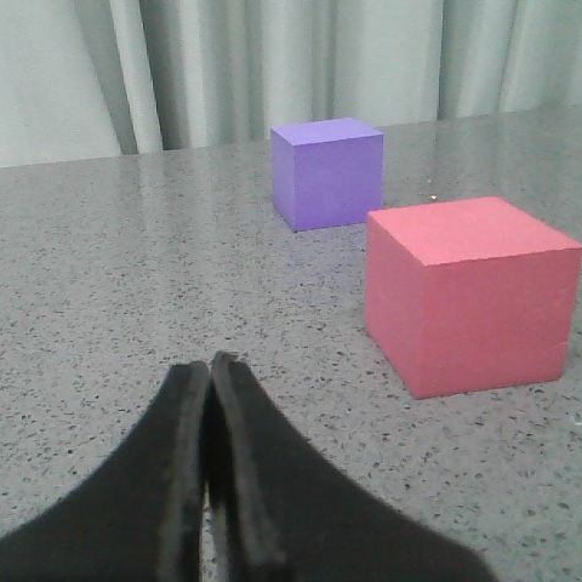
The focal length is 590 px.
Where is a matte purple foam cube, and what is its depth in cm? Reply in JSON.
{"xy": [327, 173], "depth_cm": 38.7}
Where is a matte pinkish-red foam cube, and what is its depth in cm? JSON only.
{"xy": [472, 295], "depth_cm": 21.8}
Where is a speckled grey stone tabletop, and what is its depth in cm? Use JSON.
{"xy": [38, 304], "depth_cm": 33.6}
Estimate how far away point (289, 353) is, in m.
0.272
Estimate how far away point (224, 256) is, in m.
0.376
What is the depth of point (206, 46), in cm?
61.2
